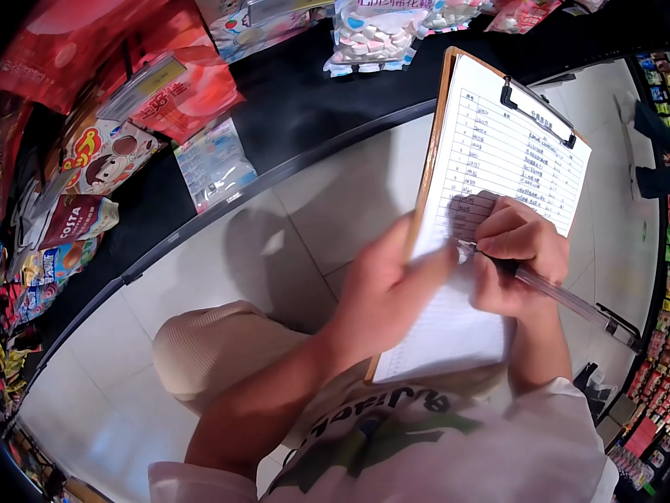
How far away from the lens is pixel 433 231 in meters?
0.182

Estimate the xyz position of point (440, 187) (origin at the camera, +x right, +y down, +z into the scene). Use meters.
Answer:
(0.074, -0.046, 0.168)

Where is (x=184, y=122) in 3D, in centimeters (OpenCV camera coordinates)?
(-21.4, -18.0, 28.5)

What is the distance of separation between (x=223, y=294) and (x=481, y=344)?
0.599 m

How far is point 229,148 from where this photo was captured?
46.0 cm

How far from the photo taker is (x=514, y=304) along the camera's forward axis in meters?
0.149

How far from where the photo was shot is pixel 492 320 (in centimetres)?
23.9

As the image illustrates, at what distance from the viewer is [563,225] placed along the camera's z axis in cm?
20.2

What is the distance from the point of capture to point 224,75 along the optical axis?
249mm

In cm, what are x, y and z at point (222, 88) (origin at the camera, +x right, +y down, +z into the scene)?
(-15.0, -21.2, 26.6)

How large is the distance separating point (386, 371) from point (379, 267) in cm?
12.2

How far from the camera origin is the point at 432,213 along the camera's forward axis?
176mm

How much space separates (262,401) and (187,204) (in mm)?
433

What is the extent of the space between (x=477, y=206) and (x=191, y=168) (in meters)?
0.519

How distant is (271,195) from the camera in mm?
609

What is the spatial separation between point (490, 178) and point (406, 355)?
178 millimetres

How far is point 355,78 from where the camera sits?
480 mm
